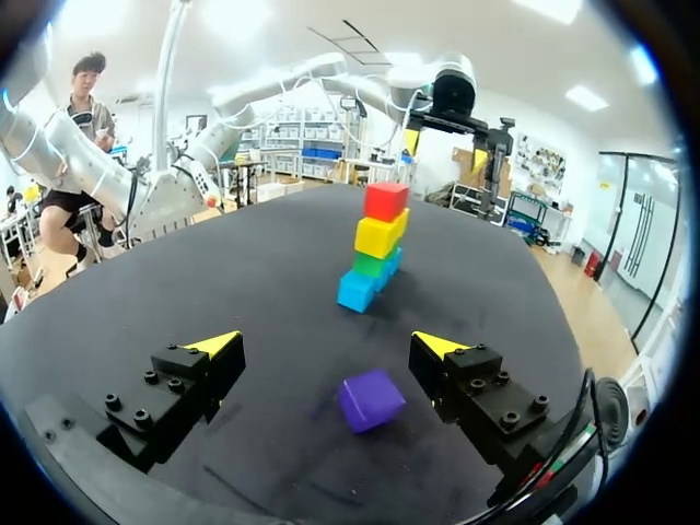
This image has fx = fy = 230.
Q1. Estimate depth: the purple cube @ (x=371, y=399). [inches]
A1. ~4.6 in

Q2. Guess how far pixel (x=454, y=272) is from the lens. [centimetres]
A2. ~32.2 cm

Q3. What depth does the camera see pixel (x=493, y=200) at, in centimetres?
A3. ~206.3 cm

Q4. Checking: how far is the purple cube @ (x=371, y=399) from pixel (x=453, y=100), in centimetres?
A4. ~39.2 cm

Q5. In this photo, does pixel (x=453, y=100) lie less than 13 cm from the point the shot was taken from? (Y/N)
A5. N

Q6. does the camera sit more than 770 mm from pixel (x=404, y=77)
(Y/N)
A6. N

